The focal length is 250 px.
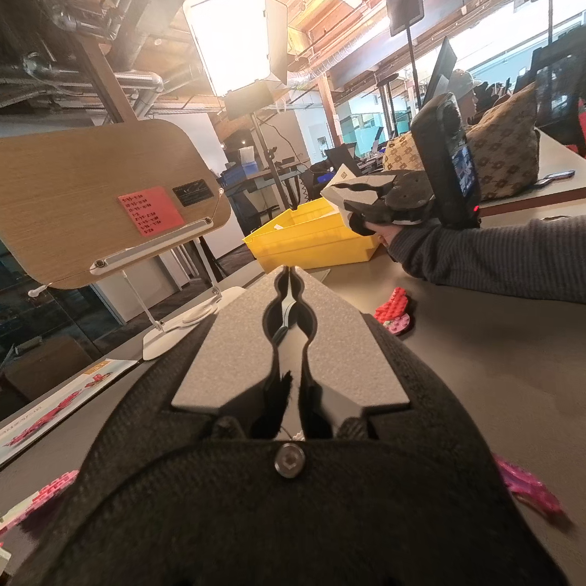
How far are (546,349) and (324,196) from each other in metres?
0.288

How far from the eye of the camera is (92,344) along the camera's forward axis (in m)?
3.061

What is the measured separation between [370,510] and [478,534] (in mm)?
18

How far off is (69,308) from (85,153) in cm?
418.7

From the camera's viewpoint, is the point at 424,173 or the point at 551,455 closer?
the point at 551,455

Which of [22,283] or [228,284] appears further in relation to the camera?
[22,283]

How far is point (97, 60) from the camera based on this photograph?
2.283 m

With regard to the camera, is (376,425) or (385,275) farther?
(385,275)

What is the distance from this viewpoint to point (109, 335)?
10.856 feet

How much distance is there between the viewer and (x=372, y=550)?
1.56 inches

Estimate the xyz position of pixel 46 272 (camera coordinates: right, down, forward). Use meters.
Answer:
(-0.351, -0.029, 0.350)

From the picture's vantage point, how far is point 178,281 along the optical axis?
162.22 inches

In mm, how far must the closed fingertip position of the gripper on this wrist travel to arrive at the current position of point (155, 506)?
123

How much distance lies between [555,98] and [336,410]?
2.280 metres

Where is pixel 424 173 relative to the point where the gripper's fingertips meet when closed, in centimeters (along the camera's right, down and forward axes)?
(15.4, -12.5, 13.7)

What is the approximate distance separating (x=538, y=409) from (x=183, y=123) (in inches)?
248.31

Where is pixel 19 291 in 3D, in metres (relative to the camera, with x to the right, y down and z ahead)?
(-3.742, -0.027, 3.362)

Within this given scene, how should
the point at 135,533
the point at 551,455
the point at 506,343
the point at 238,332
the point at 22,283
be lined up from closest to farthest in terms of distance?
1. the point at 135,533
2. the point at 238,332
3. the point at 551,455
4. the point at 506,343
5. the point at 22,283

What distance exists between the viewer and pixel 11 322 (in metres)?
3.300

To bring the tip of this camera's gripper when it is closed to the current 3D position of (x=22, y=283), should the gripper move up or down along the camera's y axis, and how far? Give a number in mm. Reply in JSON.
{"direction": "up", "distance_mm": 121}

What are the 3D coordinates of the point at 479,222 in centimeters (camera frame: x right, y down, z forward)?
(19.6, -7.4, 25.8)

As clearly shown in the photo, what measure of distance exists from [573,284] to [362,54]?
6782 millimetres

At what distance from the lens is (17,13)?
2128 mm

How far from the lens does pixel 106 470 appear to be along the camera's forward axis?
0.170 ft

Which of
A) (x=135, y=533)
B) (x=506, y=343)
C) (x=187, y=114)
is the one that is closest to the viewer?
(x=135, y=533)

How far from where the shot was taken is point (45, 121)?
2922 millimetres

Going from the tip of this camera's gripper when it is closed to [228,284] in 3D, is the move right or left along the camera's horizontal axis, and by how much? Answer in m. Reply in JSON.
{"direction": "left", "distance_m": 0.175}
